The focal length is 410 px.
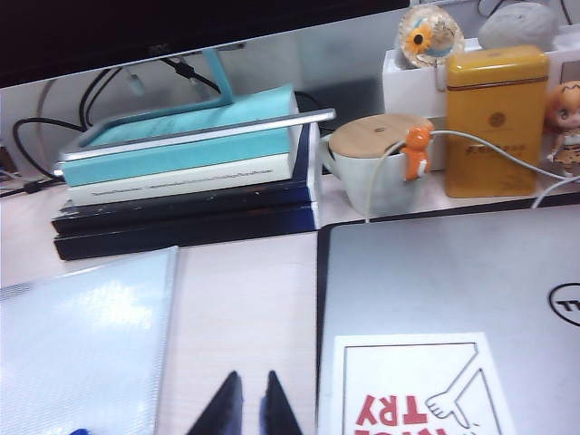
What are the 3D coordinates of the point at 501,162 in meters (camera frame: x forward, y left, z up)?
(0.399, -0.199, 0.052)

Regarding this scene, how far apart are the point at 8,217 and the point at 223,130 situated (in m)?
0.387

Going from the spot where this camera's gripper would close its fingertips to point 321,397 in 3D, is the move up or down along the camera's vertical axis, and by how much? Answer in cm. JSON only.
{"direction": "down", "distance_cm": 6.5}

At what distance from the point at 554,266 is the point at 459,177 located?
0.507 feet

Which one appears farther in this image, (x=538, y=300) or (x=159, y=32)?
(x=159, y=32)

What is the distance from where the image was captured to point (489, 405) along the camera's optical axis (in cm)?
21.1

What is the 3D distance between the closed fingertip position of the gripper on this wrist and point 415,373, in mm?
167

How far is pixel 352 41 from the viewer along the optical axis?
1.963ft

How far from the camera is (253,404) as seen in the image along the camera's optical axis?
264mm

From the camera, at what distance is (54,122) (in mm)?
641

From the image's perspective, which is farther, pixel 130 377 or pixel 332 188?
pixel 332 188

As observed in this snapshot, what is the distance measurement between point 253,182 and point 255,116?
0.288ft

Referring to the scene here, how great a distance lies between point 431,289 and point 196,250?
0.248 metres

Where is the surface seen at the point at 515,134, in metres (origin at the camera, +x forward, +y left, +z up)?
(0.384, -0.204, 0.076)

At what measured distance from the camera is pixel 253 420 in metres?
0.254

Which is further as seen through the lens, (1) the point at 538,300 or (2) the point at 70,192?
(2) the point at 70,192

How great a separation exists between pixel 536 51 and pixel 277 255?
298 mm

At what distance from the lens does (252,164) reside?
1.420 feet

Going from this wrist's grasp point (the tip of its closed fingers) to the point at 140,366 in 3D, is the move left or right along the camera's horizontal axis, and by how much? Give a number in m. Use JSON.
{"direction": "left", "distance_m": 0.106}

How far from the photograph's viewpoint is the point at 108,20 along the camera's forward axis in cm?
43.1

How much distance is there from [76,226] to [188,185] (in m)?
0.133

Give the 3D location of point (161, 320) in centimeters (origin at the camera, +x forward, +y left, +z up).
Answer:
(34.8, 11.2, -8.8)

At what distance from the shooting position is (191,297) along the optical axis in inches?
14.46

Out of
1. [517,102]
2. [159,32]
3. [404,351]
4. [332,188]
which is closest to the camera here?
[404,351]

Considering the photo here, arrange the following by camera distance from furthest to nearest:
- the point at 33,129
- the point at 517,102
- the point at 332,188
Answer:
the point at 33,129
the point at 332,188
the point at 517,102

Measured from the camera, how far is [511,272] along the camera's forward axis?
287 millimetres

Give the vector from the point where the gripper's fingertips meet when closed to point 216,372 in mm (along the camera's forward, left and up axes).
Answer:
(195, 47, -73)
